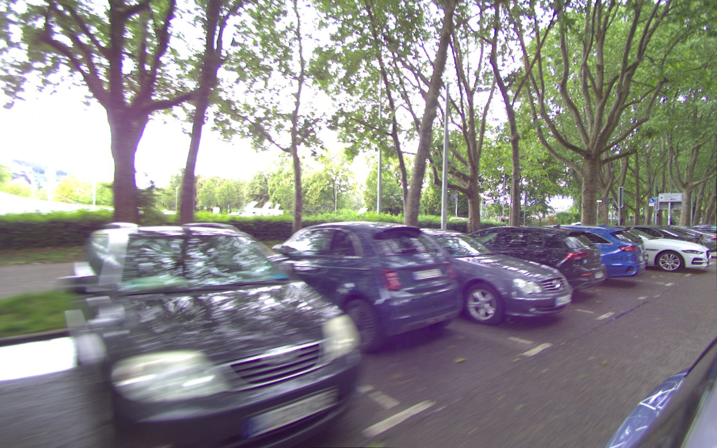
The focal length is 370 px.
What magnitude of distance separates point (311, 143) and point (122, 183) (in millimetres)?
11857

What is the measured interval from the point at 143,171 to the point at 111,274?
9979mm

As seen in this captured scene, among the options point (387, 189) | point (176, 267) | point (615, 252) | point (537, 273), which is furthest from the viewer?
point (387, 189)

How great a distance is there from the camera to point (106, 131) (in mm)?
11443

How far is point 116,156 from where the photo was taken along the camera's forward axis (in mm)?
11620

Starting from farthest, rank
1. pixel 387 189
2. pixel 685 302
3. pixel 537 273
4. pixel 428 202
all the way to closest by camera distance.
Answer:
pixel 387 189
pixel 428 202
pixel 685 302
pixel 537 273

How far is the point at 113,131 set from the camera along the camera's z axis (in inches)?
453

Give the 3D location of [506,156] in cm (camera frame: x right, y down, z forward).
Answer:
(1156, -455, 2799)

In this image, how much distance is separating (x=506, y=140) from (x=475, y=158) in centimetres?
599

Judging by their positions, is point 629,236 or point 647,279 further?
point 647,279

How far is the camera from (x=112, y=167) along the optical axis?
1163 cm

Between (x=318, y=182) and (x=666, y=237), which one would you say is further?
(x=318, y=182)

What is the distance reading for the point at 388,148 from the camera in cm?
2789

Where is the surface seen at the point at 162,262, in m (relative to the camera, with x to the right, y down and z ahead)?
(-2.44, 0.53, 4.72)

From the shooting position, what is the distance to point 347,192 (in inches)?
2847

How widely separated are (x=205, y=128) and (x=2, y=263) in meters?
7.52

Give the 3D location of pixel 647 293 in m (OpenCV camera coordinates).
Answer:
(6.26, 1.50, 7.88)

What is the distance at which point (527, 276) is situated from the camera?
5.35 metres

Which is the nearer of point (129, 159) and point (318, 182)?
point (129, 159)

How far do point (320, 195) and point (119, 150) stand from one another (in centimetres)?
6054

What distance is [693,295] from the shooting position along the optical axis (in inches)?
303

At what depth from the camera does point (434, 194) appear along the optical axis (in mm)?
48213

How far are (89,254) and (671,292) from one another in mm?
10504
